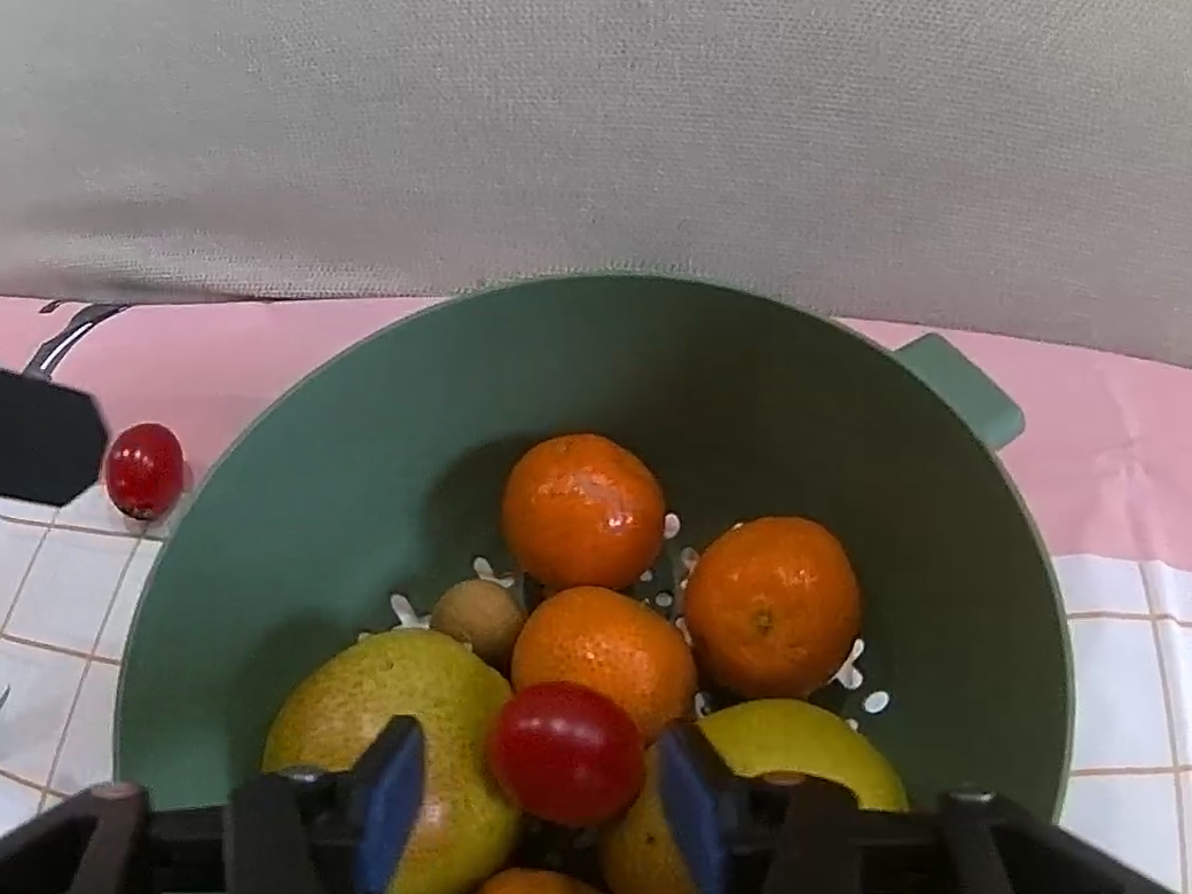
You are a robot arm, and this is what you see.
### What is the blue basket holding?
The basket is green, not blue, and it holds fruit.

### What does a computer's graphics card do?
It processes and renders images for display on a screen.

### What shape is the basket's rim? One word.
Round

### How far should the jaws open to grab the red cherry tomato at 564,751? Answer in cm. Just the number.
3.3

### What's the depth to the red cherry tomato at 564,751? Answer in cm. Just the number.
16.8

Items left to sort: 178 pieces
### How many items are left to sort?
178 pieces

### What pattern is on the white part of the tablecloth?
A grid of thin brown lines

